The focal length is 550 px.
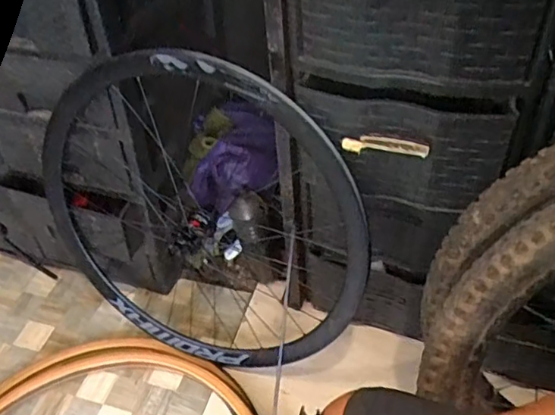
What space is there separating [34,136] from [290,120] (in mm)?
539

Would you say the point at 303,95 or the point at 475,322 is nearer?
the point at 475,322

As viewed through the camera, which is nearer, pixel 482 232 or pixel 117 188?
pixel 482 232

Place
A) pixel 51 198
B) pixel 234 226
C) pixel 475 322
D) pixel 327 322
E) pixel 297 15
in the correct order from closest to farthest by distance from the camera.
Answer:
pixel 475 322, pixel 297 15, pixel 327 322, pixel 51 198, pixel 234 226

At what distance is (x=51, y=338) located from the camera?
1.209 m

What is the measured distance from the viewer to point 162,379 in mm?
1117

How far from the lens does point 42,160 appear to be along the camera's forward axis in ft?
3.441

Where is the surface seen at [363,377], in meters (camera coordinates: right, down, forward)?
(0.170, 0.337, 1.096)

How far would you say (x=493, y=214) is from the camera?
694 millimetres

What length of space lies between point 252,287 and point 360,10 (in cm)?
76.2

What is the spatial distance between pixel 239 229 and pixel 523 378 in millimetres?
624

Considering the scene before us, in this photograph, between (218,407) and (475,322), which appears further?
(218,407)

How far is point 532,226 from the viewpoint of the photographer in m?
0.634

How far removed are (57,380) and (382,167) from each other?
798 mm

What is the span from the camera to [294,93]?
2.642 ft

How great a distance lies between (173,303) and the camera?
4.083ft

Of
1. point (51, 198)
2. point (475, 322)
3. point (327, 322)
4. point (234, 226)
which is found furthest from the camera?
point (234, 226)

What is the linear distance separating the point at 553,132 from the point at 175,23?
0.843 m

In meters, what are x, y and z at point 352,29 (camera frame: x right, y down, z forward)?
(0.099, -0.234, 0.730)

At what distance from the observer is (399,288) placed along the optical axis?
105.2 centimetres

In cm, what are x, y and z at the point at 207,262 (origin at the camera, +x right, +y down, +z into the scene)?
(-16.6, 13.0, 131.5)

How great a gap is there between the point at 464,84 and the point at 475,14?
0.094 metres

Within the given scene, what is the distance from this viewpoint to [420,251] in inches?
38.86
